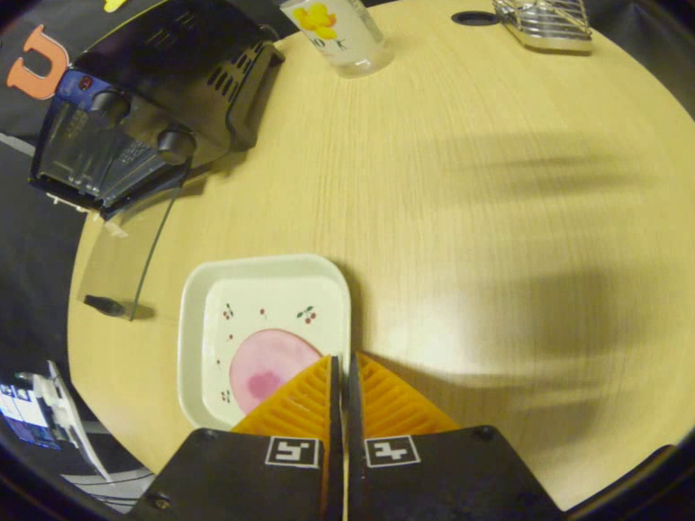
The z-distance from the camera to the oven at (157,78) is 0.133 metres.
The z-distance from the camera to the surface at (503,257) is 0.126 metres.
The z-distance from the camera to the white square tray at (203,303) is 0.194 metres.
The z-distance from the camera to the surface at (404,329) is 0.139 metres.
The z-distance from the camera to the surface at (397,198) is 0.159 metres.
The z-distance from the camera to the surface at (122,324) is 0.275 metres.
